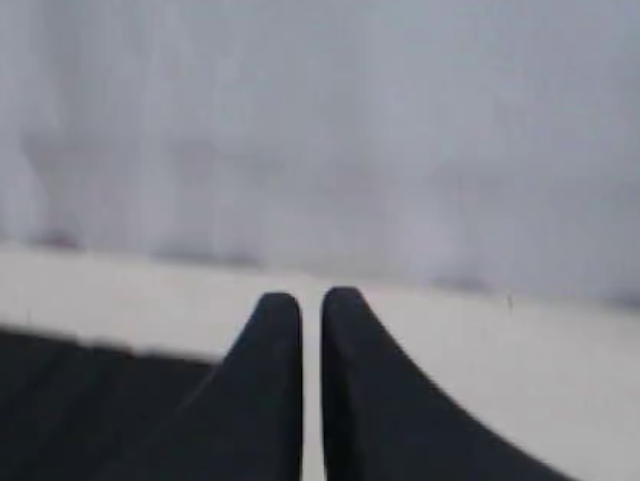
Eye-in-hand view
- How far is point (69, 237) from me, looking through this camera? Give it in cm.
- around 76.9cm
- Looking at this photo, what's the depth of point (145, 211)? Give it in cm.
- around 75.3cm
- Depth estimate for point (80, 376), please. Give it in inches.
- around 18.1in
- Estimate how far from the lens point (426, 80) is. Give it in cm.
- around 67.9cm
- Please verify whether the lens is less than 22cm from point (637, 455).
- no
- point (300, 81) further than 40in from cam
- no
